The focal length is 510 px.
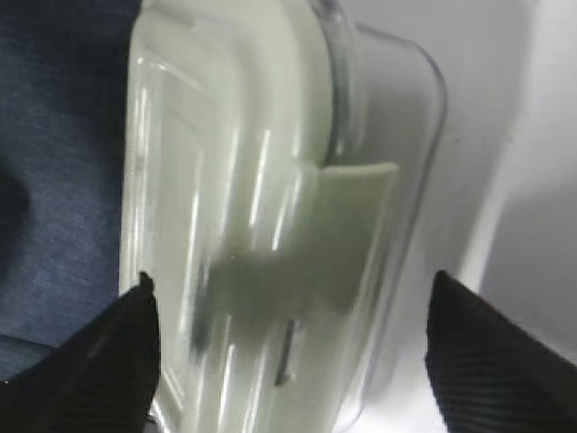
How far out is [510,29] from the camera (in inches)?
4.86

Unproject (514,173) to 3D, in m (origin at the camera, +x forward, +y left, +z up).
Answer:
(0.126, -0.056, 0.011)

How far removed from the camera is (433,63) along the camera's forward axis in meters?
0.139

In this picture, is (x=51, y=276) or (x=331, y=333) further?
(x=51, y=276)

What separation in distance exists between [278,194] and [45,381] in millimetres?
50

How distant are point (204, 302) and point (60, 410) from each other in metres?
0.047

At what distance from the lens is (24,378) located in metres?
0.080

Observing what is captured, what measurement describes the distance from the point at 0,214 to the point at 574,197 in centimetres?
19.2

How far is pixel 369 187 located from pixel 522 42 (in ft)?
0.184

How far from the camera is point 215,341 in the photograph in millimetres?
117

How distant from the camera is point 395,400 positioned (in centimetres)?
17.0

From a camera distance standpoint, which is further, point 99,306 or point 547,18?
point 99,306

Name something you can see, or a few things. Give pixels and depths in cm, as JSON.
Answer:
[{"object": "box", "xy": [244, 182], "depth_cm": 10.3}]

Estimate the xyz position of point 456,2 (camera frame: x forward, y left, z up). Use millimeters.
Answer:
(134, -44, 56)

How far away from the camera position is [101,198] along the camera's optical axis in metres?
0.197

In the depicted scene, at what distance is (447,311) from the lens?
105 mm

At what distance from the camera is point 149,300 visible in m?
0.112
